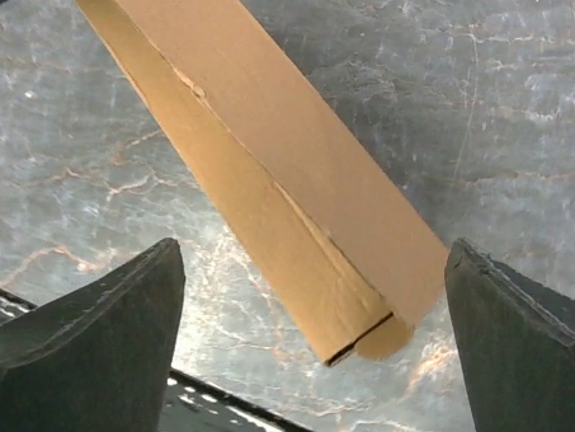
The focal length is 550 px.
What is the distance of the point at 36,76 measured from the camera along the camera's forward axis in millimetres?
488

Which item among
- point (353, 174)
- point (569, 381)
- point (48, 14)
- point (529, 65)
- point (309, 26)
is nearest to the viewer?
point (569, 381)

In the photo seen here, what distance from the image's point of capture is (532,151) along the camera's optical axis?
0.397 meters

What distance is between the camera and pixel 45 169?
0.477 meters

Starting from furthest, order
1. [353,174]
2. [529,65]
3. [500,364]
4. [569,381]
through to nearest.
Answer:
[529,65], [353,174], [500,364], [569,381]

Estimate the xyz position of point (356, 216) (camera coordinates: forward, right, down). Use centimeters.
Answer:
(22.4, 2.8, 0.0)

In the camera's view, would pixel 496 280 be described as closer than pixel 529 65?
Yes

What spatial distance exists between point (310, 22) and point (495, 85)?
0.515 feet

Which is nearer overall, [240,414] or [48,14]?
[240,414]

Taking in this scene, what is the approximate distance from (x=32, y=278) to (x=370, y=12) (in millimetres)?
354

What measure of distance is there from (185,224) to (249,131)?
238 millimetres

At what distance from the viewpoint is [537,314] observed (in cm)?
9.0

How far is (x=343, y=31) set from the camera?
17.16 inches

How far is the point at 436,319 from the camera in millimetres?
401

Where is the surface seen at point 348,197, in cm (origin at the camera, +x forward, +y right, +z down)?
(22.7, 2.6, -0.8)

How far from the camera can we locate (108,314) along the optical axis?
9.8cm

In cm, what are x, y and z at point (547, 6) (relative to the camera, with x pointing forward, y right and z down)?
(40.5, 20.3, -16.2)

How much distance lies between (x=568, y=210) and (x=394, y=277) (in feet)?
0.783

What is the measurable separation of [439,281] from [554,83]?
0.834ft

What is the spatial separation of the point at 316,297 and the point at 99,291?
0.148m

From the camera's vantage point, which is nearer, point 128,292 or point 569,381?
point 569,381

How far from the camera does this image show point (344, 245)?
0.213m

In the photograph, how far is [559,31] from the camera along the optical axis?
40.2 cm
